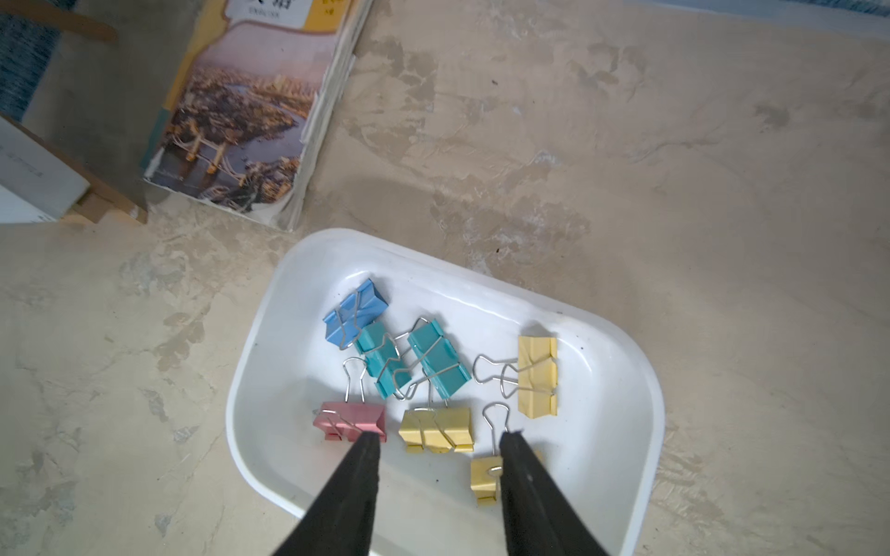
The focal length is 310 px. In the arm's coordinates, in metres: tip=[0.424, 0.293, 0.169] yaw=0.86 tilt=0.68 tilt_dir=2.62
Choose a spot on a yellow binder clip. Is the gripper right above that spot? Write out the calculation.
Yellow binder clip: pixel (436, 429)
Spot straight below the gripper: (471, 387)
Offset right in the image ≈ -0.025 m
Offset up in the image ≈ -0.025 m
Image right, in the arm's axes = (cos(yaw), sin(yaw)) = (cos(0.86), sin(0.86)) = (0.652, 0.758)
Image up, in the arm's axes = (-sin(yaw), cos(yaw)) = (-0.758, 0.652)
Move = offset right · image right + offset up · image up = -0.025 · (0.652, 0.758) + (-0.025) · (-0.758, 0.652) = (0.003, -0.035) m
Goal = tip + move = (0.424, 0.293) + (0.003, -0.035) = (0.427, 0.258) m
Length of the move = √(0.003² + (-0.035)²) = 0.035 m
Lined up (within 0.02 m)? 0.035 ≥ 0.02, so no
